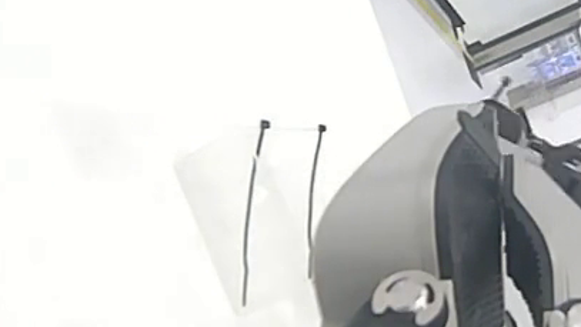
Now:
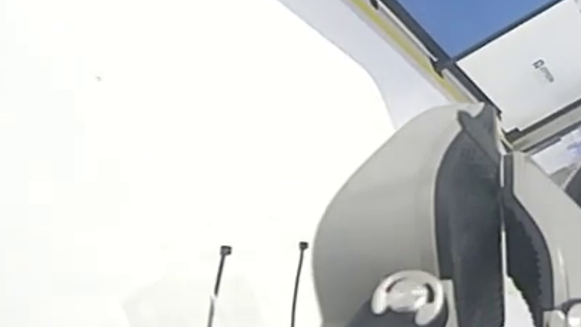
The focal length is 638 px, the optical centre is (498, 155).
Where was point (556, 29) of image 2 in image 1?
out of view
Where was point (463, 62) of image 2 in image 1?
out of view
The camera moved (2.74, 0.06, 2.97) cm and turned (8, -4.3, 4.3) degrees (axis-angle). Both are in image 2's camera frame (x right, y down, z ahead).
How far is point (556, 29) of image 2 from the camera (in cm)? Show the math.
In image 1: out of view, so can't triangulate
Depth by eye ~ 385.5 cm
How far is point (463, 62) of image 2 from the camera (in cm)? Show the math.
In image 1: out of view, so can't triangulate
Depth by eye ~ 388.1 cm
